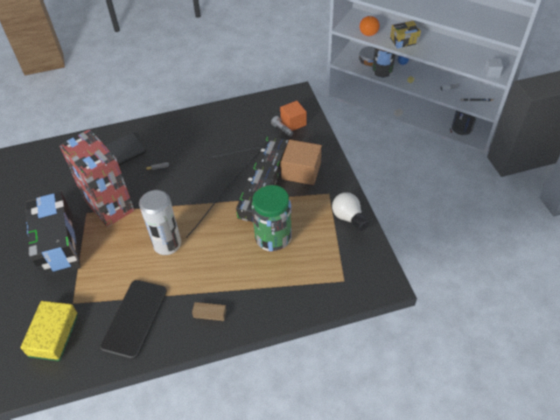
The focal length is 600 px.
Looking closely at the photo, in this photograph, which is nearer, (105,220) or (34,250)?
(34,250)

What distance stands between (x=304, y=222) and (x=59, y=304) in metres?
0.47

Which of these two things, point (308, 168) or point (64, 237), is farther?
point (308, 168)

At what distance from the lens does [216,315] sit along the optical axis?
1.02m

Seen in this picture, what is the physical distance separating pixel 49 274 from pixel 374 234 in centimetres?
60.7

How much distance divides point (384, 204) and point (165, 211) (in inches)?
47.07

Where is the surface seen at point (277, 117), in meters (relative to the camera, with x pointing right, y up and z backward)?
(-0.005, 0.202, -1.312)

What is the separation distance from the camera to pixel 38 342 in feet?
3.21

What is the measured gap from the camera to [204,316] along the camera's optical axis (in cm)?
103.0

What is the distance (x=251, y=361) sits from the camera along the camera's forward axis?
5.698ft

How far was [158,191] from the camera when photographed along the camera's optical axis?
1.04 metres

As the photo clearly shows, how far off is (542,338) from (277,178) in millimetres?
1035

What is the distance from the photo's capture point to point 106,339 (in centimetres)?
100.9

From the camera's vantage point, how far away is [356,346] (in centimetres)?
176.0

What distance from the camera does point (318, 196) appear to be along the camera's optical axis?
3.937 feet

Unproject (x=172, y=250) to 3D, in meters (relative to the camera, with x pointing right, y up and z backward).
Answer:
(-0.200, -0.076, -1.113)
